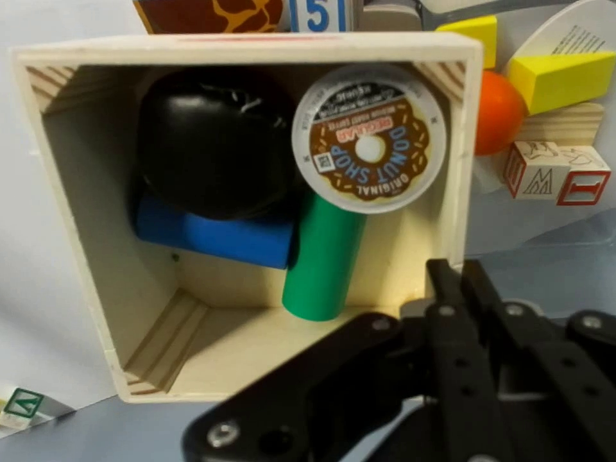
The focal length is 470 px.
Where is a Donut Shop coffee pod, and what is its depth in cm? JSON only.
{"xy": [367, 122], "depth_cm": 15.2}
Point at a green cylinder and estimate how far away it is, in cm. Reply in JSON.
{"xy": [331, 226], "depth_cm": 20.0}
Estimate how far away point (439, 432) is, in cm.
8.1
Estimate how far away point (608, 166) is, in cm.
34.5
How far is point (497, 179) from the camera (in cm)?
34.6
